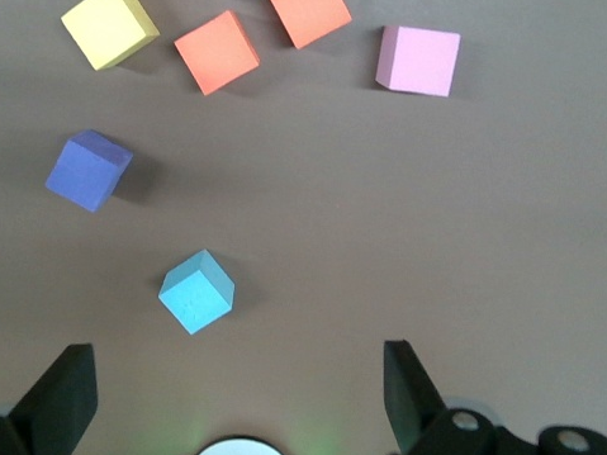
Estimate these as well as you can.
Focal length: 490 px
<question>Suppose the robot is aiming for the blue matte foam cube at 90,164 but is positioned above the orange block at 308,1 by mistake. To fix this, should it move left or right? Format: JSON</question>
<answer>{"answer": "left"}</answer>
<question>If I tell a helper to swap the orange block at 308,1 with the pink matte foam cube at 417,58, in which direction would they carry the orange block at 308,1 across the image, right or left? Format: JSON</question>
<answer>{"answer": "right"}</answer>
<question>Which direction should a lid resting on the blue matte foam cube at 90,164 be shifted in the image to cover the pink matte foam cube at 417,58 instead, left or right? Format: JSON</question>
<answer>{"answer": "right"}</answer>
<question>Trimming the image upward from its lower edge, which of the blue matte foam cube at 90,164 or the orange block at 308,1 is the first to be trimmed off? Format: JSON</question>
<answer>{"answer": "the blue matte foam cube"}</answer>
